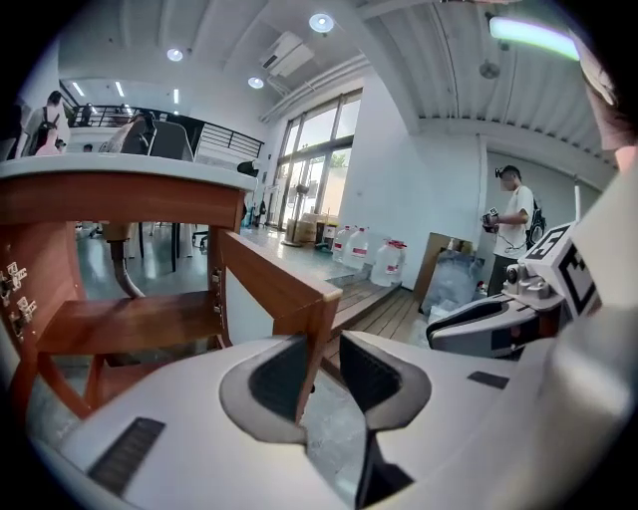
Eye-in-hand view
What's nearer the camera in this picture, point (x=373, y=178) or point (x=445, y=306)?
Answer:
point (x=445, y=306)
Is point (x=422, y=234) set back farther from the camera than point (x=392, y=268)?
Answer:
Yep.
how far away is point (x=433, y=341) from the camera in this shot
I need it in m. Just the number.
Answer:
0.11
Tell me the distance from the viewpoint to point (x=280, y=219). I need it in m. Just the number.
Answer:
4.77
